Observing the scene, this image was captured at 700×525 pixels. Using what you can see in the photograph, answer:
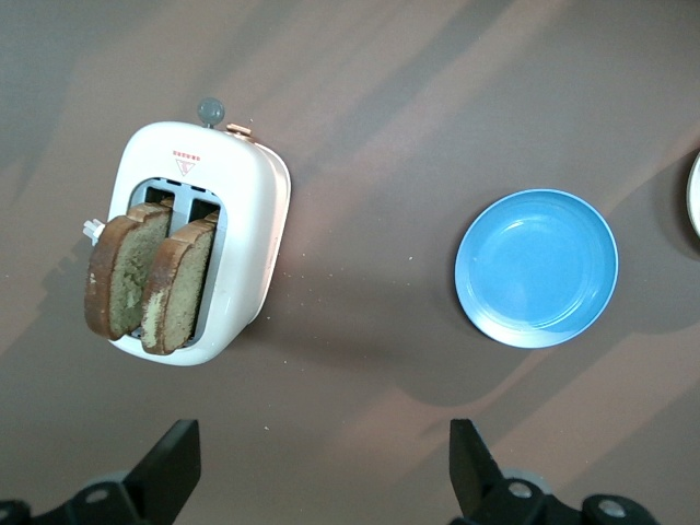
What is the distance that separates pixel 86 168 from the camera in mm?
527

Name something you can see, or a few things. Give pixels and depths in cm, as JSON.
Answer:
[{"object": "white toaster", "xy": [246, 219], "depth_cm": 37.7}, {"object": "blue plate", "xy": [536, 268], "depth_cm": 53.9}]

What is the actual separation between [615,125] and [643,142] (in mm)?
42

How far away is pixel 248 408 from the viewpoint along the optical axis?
58.3 cm

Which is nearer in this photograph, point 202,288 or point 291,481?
point 202,288

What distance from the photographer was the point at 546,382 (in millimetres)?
572

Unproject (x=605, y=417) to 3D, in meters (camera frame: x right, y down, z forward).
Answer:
(0.347, 0.207, 0.580)

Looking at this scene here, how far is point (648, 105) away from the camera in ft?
1.665

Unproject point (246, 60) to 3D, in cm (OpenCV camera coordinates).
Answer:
(-12.8, -24.7, 50.3)

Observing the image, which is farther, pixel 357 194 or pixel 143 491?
pixel 357 194

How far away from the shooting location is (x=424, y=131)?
51.6cm

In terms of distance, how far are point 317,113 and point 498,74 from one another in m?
0.221

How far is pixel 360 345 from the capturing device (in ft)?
1.853

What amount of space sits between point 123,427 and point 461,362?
1.565 feet

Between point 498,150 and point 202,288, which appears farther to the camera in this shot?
point 498,150

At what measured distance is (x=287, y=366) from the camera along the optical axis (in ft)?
1.874

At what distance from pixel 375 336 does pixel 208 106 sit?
33.9cm

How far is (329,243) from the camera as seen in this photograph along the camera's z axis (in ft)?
1.775
